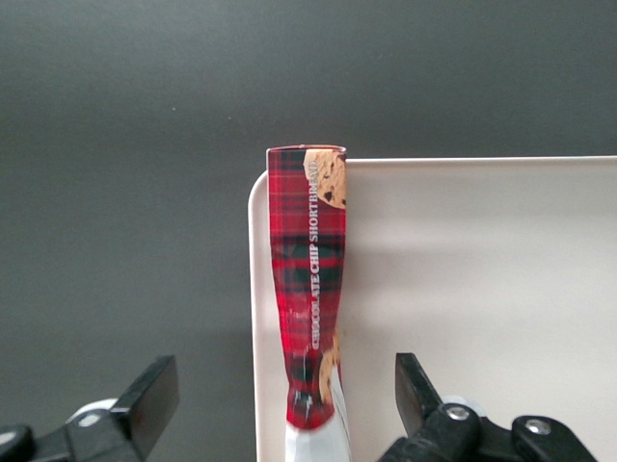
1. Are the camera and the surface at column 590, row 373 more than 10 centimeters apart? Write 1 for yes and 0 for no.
1
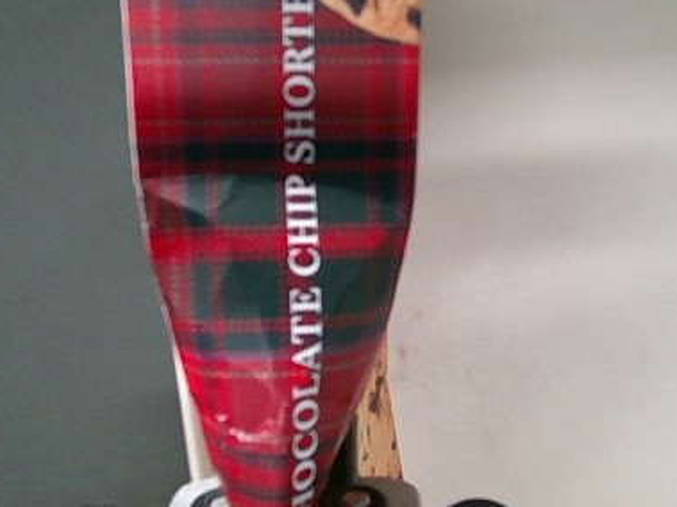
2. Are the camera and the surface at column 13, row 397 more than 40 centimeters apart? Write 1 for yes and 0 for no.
0
